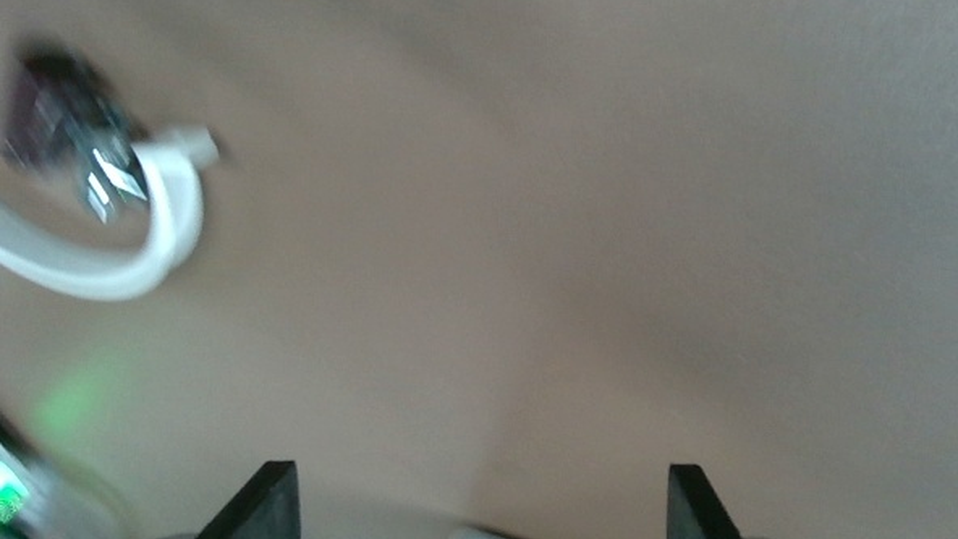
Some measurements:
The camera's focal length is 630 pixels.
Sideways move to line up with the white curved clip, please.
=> 25.5 cm left
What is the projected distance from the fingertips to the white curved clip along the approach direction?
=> 19.8 cm
